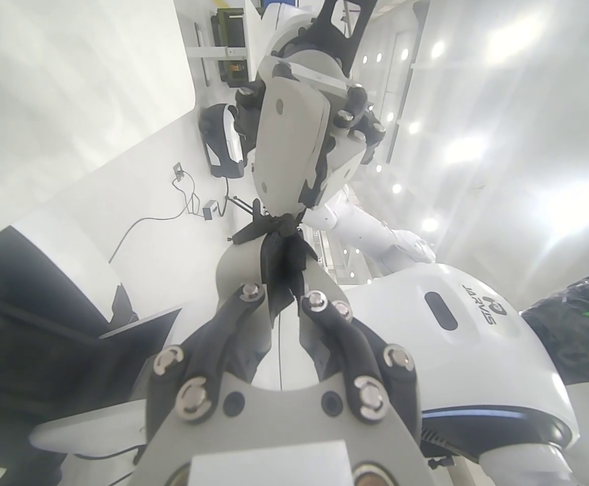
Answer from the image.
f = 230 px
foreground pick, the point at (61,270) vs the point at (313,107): the point at (313,107)
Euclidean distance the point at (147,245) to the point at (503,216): 6100 mm
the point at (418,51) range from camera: 6022 mm
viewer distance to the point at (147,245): 1387 mm
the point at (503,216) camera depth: 4680 mm
